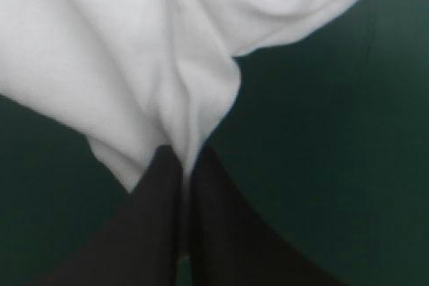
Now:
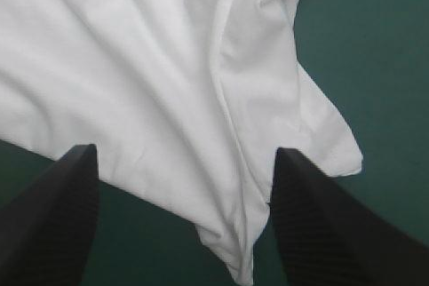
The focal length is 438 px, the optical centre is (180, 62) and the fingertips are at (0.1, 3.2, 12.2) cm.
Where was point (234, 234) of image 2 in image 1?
[161, 136]
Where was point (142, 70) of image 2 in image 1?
out of view
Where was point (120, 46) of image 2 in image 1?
out of view
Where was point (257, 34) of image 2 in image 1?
out of view
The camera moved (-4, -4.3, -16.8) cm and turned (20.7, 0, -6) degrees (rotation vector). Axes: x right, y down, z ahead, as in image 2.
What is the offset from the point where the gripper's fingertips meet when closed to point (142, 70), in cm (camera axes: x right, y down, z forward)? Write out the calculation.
In image 1: out of view, so can't triangulate
Estimated depth ≈ 31.8 cm
Right of the camera = (x − centre x) × depth ÷ focal length = (142 − 180) × 31.8 ÷ 438 = -2.8 cm
Down from the camera = (y − centre y) × depth ÷ focal length = (70 − 62) × 31.8 ÷ 438 = 0.6 cm
Offset = (right, down, depth) − fingertips = (-2.8, 0.6, 31.8) − (0.1, 3.2, 12.2) = (-2.9, -2.6, 19.6) cm
Between the fingers? no
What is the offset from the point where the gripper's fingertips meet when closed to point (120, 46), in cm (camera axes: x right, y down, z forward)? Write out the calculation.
In image 1: out of view, so can't triangulate
Estimated depth ≈ 32.6 cm
Right of the camera = (x − centre x) × depth ÷ focal length = (120 − 180) × 32.6 ÷ 438 = -4.5 cm
Down from the camera = (y − centre y) × depth ÷ focal length = (46 − 62) × 32.6 ÷ 438 = -1.2 cm
Offset = (right, down, depth) − fingertips = (-4.5, -1.2, 32.6) − (0.1, 3.2, 12.2) = (-4.6, -4.4, 20.4) cm
Between the fingers? no
